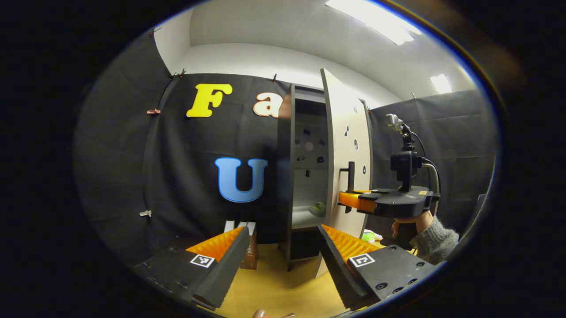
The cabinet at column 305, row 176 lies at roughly 81.6 cm from the camera.
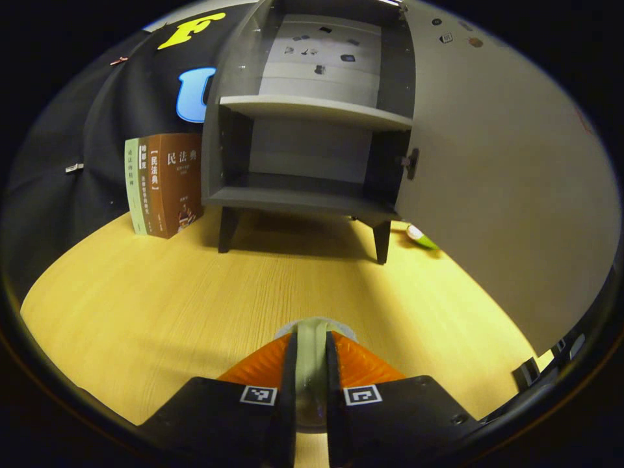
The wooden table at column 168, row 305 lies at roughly 24.6 cm from the camera.
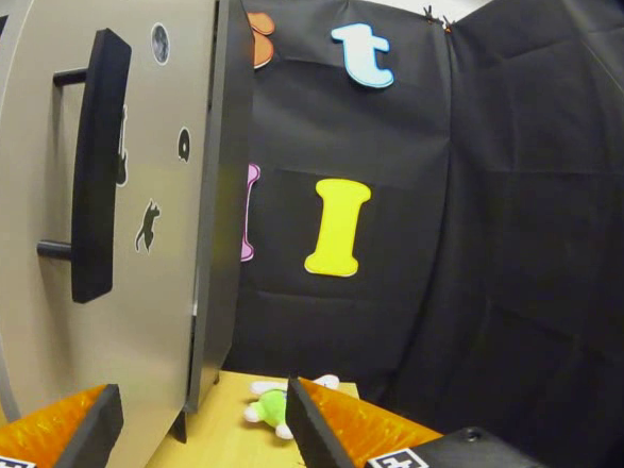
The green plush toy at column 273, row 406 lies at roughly 58.0 cm from the camera.
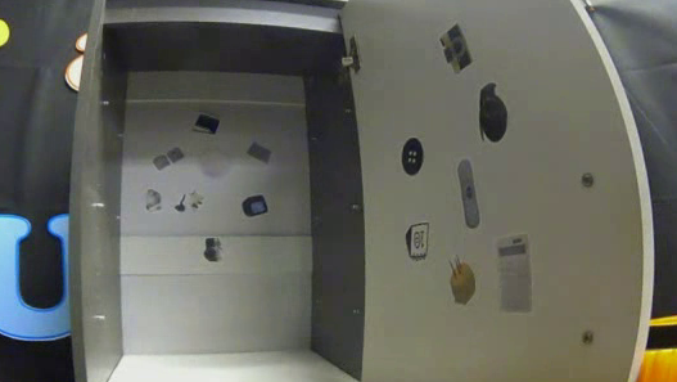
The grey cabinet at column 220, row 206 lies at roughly 73.9 cm from the camera.
